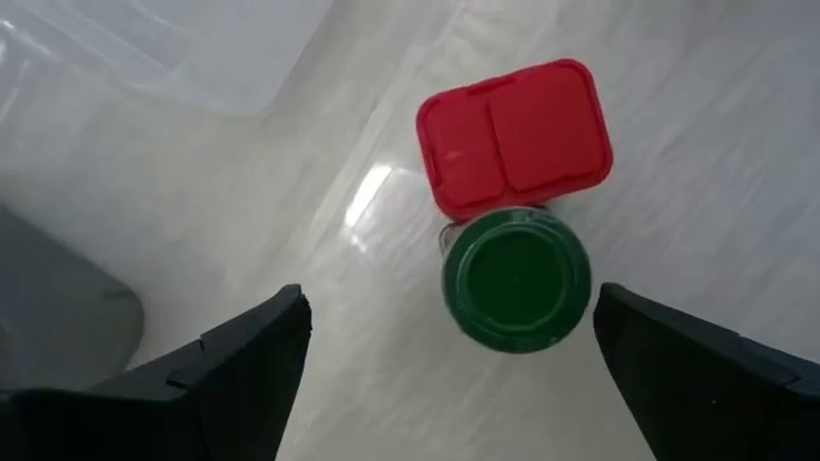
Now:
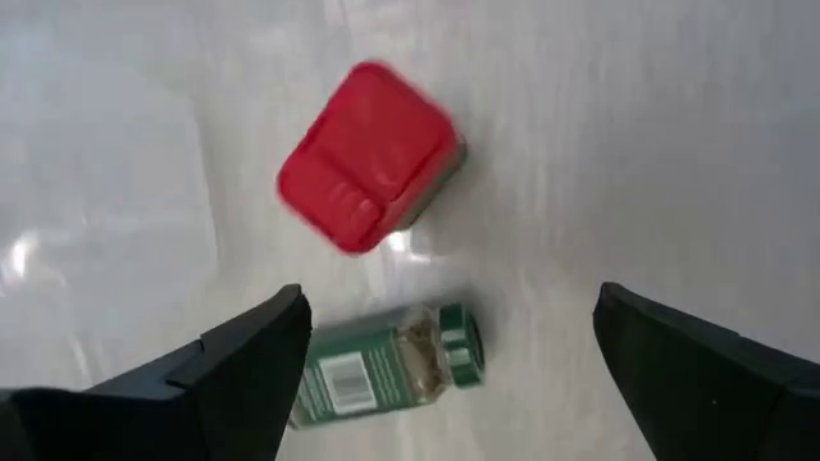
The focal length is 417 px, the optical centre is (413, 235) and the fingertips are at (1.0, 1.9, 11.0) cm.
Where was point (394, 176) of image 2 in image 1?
[534, 172]
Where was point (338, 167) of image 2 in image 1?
[492, 128]
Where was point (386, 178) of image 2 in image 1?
[528, 168]
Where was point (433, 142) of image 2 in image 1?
[586, 170]
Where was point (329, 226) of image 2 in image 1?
[444, 170]
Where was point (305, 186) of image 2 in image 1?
[448, 122]
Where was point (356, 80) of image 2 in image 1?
[561, 72]
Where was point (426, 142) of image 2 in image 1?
[581, 165]
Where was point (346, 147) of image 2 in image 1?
[509, 118]
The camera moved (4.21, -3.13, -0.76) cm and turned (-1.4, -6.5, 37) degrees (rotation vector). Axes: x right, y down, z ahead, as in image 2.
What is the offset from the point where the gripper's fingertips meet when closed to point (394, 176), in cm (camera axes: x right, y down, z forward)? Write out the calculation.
Match in image 1: (534, 172)
Lens distortion: small
With the camera's turn undone = (534, 172) rotated by (1.4, 6.5, -37) degrees = (516, 82)
Shift in x = 516 − 394 = 122 px
Pixels from centre = 516 − 413 = 103 px
Depth = (focal length × move right − pixels from centre × move ahead) / shift = (417 × 4.21 − 103 × (-0.76)) / 122 = (1755.57 − (-78.28)) / 122 = 1833.85 / 122 = 15.0 cm
Right of the camera = (x − centre x) × depth / focal length = (394 − 413) × 15.0 / 417 = -0.7 cm
Down from the camera = (y − centre y) × depth / focal length = (176 − 235) × 15.0 / 417 = -2.1 cm
Offset = (right, down, depth) − fingertips = (-0.7, -2.1, 15.0) − (1.0, 1.9, 11.0) = (-1.7, -4.0, 4.0) cm
Between the fingers? no
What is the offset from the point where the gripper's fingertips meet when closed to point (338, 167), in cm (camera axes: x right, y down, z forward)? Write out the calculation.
Match in image 1: (492, 128)
Lens distortion: small
With the camera's turn undone = (492, 128) rotated by (1.4, 6.5, -37) degrees = (453, 74)
Shift in x = 453 − 338 = 115 px
Pixels from centre = 453 − 413 = 40 px
Depth = (focal length × move right − pixels from centre × move ahead) / shift = (417 × 4.21 − 40 × (-0.76)) / 115 = (1755.57 − (-30.4)) / 115 = 1785.97 / 115 = 15.5 cm
Right of the camera = (x − centre x) × depth / focal length = (338 − 413) × 15.5 / 417 = -2.8 cm
Down from the camera = (y − centre y) × depth / focal length = (167 − 235) × 15.5 / 417 = -2.5 cm
Offset = (right, down, depth) − fingertips = (-2.8, -2.5, 15.5) − (1.0, 1.9, 11.0) = (-3.8, -4.4, 4.5) cm
Between the fingers? no
